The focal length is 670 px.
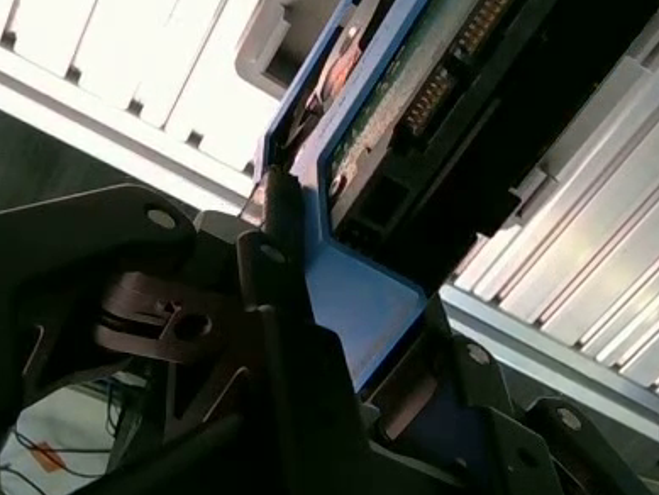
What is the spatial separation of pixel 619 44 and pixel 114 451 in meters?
1.313

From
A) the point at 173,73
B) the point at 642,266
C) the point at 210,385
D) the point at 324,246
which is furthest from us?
the point at 642,266

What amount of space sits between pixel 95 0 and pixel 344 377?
352mm

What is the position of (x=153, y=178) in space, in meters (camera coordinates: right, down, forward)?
(-0.113, -0.043, 0.427)

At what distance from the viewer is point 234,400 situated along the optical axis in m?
0.091

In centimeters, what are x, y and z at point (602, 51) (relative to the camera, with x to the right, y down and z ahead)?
(4.3, -3.1, 11.1)

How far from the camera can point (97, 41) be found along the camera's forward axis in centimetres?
38.7

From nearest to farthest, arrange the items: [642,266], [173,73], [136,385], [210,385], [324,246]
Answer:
[210,385]
[324,246]
[173,73]
[642,266]
[136,385]

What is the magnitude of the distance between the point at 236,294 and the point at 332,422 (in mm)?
37

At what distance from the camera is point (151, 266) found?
0.103 m

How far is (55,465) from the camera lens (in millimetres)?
1449

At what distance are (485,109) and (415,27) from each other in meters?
0.036

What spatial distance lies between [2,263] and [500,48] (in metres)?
0.083

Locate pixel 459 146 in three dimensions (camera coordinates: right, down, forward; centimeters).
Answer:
(2.3, -1.7, 12.0)

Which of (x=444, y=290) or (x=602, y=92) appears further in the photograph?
(x=444, y=290)

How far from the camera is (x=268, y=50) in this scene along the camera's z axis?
1.165 feet

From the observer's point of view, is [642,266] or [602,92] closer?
[602,92]

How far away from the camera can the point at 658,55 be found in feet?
1.241

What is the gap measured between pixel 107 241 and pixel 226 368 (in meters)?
0.026

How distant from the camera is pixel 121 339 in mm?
104

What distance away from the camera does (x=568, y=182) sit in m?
0.442

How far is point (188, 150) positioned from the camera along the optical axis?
421mm

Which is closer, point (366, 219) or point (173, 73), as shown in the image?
point (366, 219)
